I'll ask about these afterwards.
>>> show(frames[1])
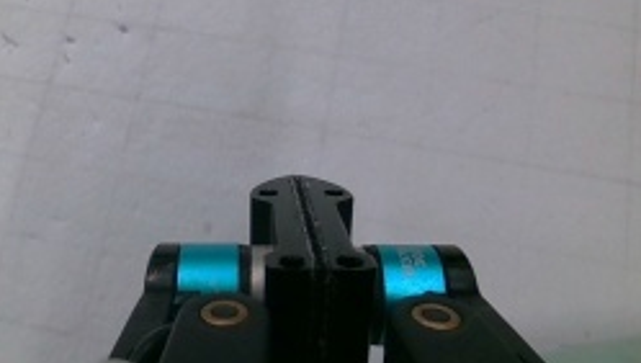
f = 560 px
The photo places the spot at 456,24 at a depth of 15cm.
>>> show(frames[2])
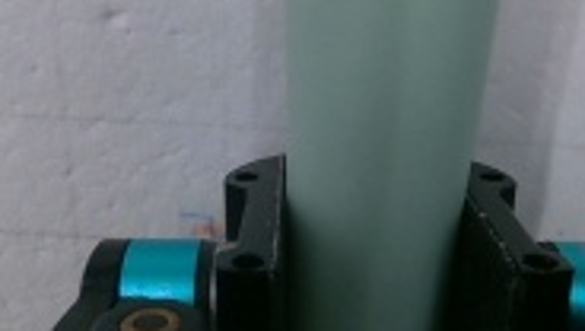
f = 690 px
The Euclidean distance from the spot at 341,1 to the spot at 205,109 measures 4cm.
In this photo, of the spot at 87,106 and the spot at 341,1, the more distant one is the spot at 87,106.
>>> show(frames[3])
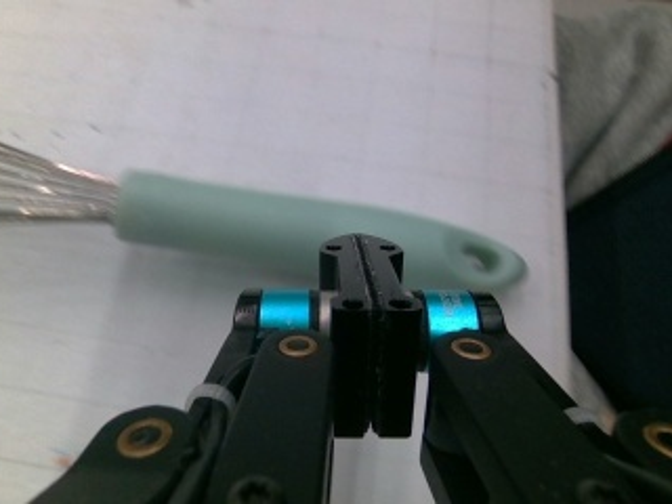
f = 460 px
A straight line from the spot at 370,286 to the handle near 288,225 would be 5cm long.
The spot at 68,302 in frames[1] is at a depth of 12cm.
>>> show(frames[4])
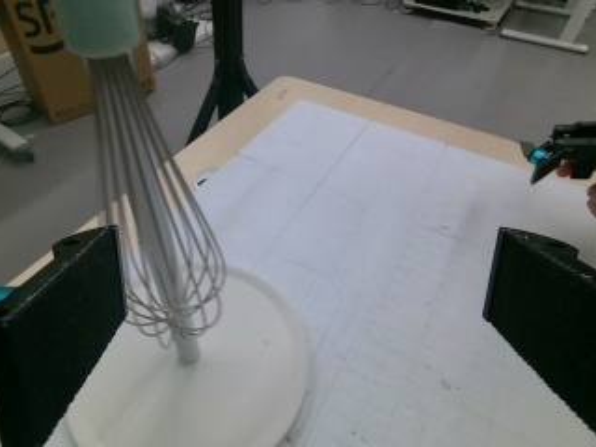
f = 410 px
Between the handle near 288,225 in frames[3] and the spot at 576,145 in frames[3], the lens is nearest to the handle near 288,225 in frames[3].
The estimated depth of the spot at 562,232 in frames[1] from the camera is 14cm.
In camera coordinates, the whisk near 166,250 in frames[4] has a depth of 25cm.
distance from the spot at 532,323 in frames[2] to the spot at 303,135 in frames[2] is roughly 3cm
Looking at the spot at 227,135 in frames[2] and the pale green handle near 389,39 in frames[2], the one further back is the spot at 227,135 in frames[2].
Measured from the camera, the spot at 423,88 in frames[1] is 14cm away.
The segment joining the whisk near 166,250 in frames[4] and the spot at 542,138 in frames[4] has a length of 209cm.
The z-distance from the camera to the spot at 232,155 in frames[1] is 13cm.
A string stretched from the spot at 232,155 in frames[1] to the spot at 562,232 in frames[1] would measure 8cm.
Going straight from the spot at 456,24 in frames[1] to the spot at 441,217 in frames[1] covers 5cm.
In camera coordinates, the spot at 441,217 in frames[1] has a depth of 14cm.
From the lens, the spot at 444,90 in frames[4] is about 220cm away.
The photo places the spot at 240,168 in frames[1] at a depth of 13cm.
